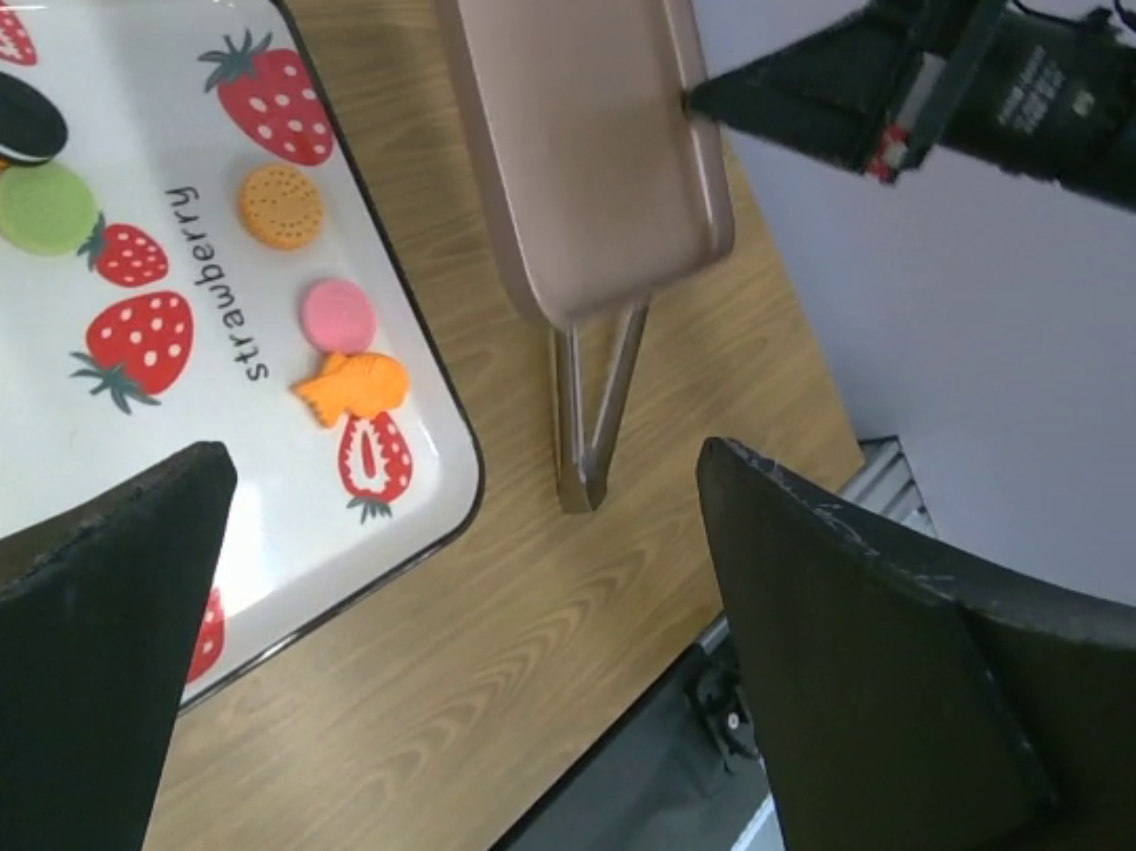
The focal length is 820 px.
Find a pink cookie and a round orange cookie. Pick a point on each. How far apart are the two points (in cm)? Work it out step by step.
Pink cookie: pixel (334, 309), depth ≈ 45.4 cm
Round orange cookie: pixel (280, 198), depth ≈ 44.4 cm
Gap across the image ≈ 6.6 cm
Depth gap = 45.4 - 44.4 = 1.0 cm
Straight-line distance = √(gap across the image² + depth gap²) = √(6.6² + 1.0²) = 6.7 cm
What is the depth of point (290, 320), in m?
0.44
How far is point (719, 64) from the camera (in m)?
0.81
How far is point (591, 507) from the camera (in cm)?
51.9
